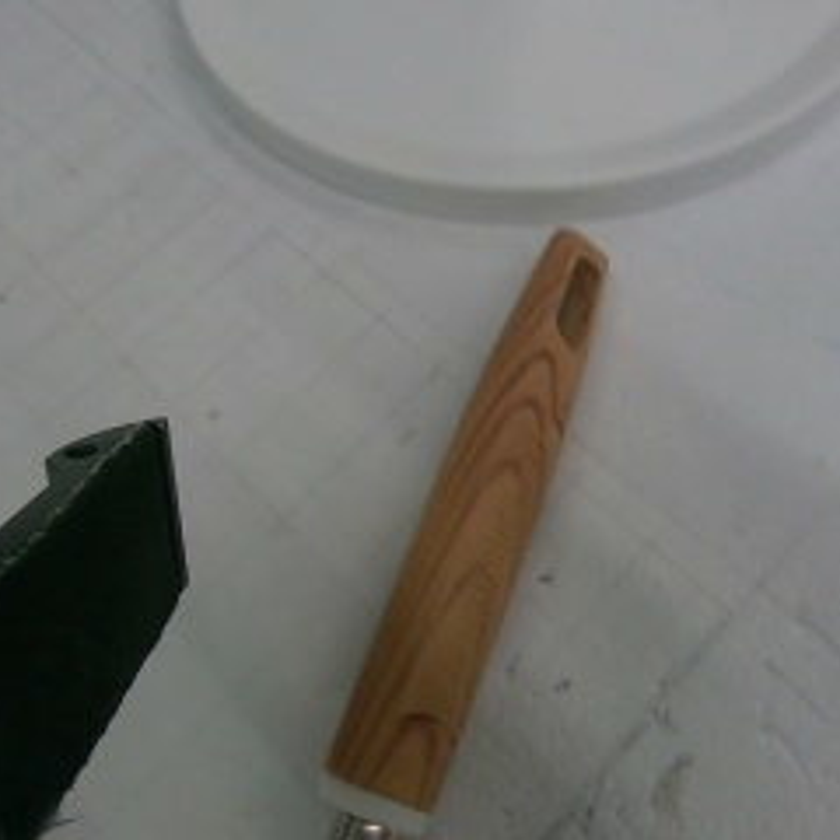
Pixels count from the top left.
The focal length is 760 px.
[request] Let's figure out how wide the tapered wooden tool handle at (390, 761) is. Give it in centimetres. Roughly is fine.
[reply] 2 cm
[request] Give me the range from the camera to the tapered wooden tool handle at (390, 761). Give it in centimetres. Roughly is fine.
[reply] 12 cm
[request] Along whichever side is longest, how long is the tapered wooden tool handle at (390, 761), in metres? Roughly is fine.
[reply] 0.11 m
